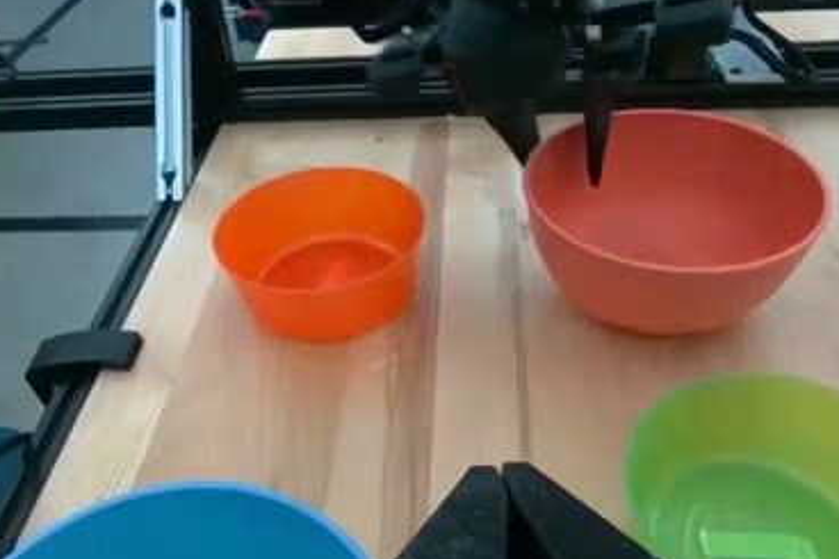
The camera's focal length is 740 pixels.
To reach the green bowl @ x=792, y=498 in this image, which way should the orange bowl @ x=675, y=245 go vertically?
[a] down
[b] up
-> [a] down
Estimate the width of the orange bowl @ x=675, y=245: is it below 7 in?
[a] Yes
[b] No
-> [a] Yes
